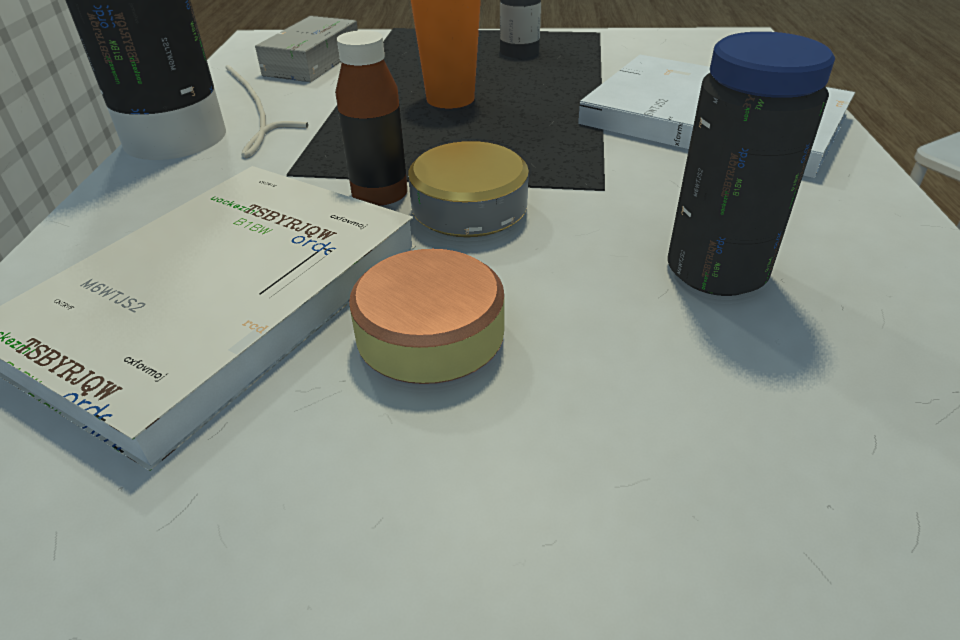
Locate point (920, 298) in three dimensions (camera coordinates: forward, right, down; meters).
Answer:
(0.406, 0.268, -0.013)

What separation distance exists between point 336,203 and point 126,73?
0.218 metres

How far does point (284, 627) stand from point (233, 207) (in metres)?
0.294

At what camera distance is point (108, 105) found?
1.801ft

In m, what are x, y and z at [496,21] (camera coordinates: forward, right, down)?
(3.884, 0.096, -1.736)

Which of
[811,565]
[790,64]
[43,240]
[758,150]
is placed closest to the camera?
[811,565]

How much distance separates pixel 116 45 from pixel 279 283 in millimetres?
271

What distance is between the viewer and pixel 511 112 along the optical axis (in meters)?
0.625

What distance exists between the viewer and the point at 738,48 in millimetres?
341

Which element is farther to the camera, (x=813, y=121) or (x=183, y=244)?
(x=183, y=244)

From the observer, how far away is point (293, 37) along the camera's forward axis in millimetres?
710

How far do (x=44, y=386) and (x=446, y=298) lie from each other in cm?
20.8

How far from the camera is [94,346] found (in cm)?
35.0

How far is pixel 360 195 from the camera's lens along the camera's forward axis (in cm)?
49.6

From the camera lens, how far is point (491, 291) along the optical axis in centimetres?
36.2

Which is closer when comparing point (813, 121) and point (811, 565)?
point (811, 565)

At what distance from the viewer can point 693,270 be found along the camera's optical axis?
40.4 centimetres
